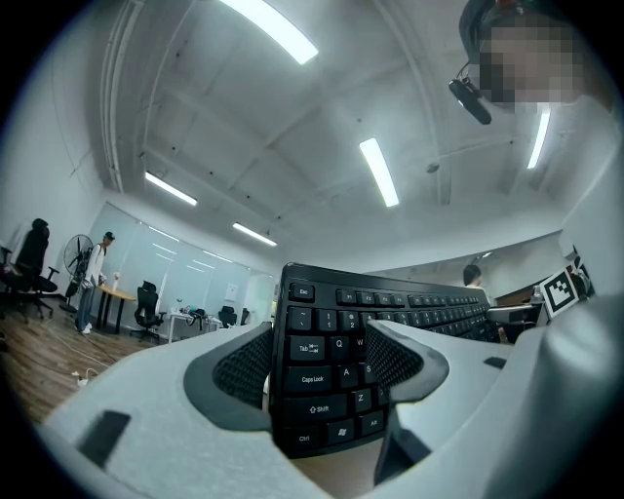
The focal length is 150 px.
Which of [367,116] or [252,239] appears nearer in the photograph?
[367,116]

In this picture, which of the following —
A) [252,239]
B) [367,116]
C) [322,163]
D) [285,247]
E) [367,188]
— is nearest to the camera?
[367,116]

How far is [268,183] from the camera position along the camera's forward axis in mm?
3096

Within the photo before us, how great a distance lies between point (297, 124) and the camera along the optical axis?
1928 mm

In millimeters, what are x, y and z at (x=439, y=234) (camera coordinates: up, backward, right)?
(306, -2530, 2538)

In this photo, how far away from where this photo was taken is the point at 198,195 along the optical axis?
3157mm

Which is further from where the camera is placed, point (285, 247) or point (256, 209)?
point (285, 247)

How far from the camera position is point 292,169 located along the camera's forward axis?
2.74 metres

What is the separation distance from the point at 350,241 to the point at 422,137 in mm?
2703

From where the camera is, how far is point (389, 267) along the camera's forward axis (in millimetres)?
2910

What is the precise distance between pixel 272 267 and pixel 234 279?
1.44 metres

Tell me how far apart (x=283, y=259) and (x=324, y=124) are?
166.70 inches

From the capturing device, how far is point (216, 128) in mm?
1870

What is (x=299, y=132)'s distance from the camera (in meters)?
2.05

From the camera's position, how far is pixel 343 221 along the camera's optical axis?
4099mm

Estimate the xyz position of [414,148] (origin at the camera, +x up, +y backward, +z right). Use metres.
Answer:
(1.692, -1.918, 1.650)

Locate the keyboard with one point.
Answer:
[331,352]

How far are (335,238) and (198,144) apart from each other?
3.93m
